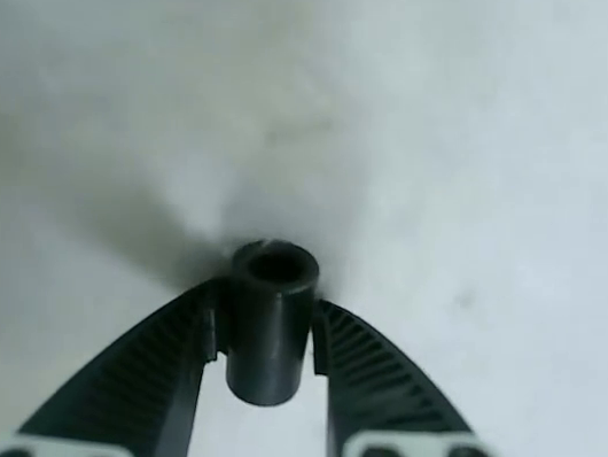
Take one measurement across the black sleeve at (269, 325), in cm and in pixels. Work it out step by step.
Actual size ≈ 4.4 cm
Opposite edges: (269, 406), (271, 240)
Size in pixels = √((271 − 269)² + (406 − 240)²) = 166 px
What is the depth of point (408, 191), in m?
0.13
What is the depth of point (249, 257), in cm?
13.3
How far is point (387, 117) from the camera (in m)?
0.12
